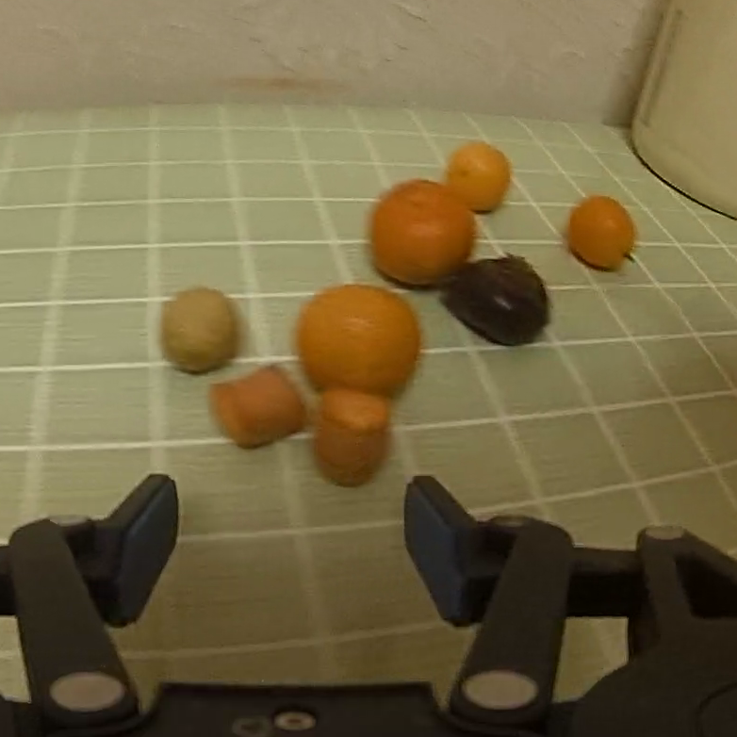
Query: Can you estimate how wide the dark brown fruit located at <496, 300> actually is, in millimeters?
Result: 39mm.
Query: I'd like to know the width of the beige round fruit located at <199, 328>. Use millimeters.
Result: 27mm.
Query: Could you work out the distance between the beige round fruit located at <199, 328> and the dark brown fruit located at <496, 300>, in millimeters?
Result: 106mm.
